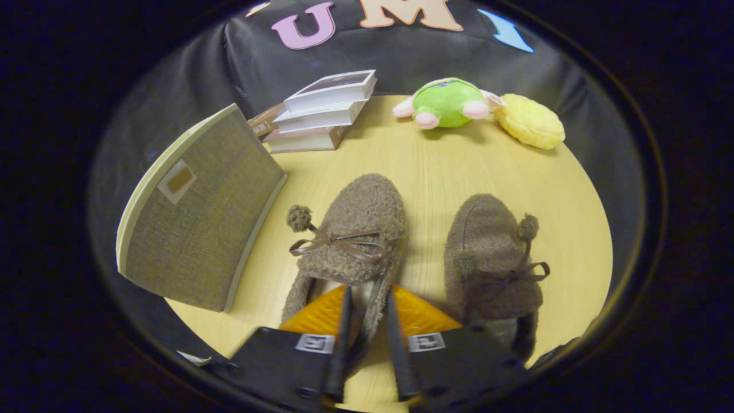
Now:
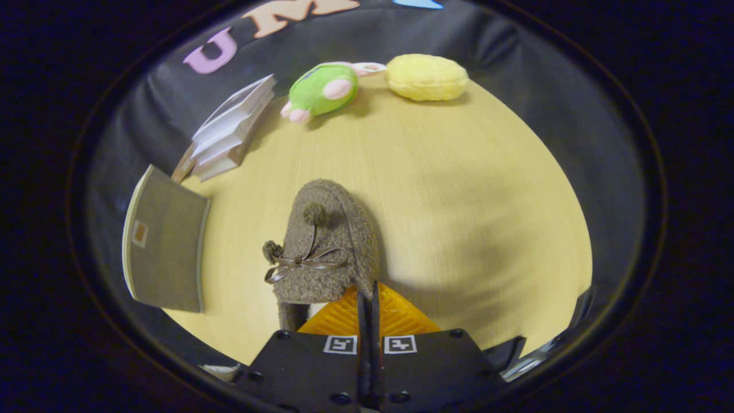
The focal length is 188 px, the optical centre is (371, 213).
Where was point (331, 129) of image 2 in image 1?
[448, 145]
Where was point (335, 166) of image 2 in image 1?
[464, 183]
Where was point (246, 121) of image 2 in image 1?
[358, 105]
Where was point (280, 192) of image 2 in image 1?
[399, 193]
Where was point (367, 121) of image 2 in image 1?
[483, 149]
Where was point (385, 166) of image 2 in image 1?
[509, 197]
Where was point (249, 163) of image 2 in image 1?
[348, 151]
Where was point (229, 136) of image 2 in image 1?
[338, 112]
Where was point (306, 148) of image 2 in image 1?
[429, 156]
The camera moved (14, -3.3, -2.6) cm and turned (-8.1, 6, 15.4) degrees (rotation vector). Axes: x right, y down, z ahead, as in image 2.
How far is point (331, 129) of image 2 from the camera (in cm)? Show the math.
Match in image 1: (448, 145)
Lens distortion: too large to triangulate
Depth ~ 30.3 cm
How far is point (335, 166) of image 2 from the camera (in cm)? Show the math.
Match in image 1: (464, 183)
Lens distortion: too large to triangulate
Depth ~ 27.1 cm
